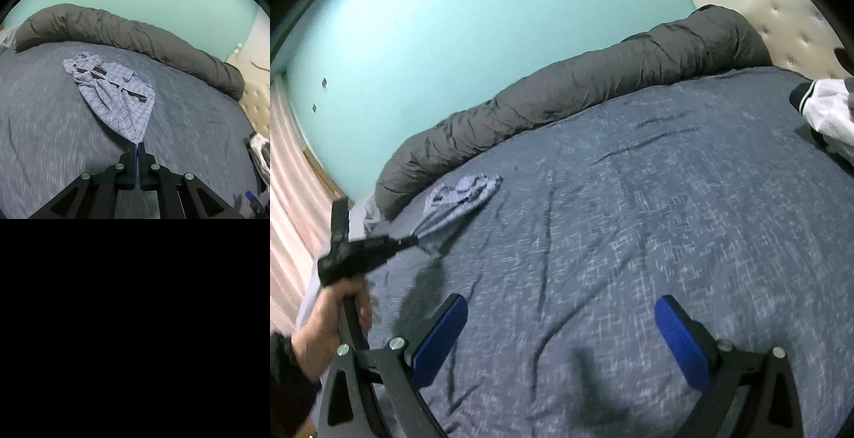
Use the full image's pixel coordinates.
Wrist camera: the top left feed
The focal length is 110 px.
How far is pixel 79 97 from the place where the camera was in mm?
211

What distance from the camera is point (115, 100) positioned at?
17.8 cm

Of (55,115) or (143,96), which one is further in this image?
(143,96)

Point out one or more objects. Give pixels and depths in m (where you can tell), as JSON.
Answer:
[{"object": "blue bed", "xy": [37, 119]}, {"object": "checked shirt", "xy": [115, 94], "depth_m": 0.190}, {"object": "grey duvet", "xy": [118, 33], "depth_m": 0.423}]

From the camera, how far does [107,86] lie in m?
0.202

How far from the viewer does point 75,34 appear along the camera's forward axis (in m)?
0.361

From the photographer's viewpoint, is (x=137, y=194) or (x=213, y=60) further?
(x=213, y=60)

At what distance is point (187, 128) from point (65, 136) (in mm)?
278

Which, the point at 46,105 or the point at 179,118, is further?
the point at 179,118

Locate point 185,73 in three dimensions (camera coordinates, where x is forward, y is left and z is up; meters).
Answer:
(0.569, -0.294, 0.211)

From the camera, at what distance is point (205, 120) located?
0.327 metres

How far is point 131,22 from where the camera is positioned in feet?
1.576

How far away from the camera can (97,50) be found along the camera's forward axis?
15.18 inches

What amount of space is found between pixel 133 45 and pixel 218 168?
0.583 metres

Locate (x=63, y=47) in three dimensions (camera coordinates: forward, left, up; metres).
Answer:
(0.336, 0.294, 0.262)

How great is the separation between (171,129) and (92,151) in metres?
0.176

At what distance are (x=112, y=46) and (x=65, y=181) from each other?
52.3 cm

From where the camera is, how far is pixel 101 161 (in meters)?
0.146
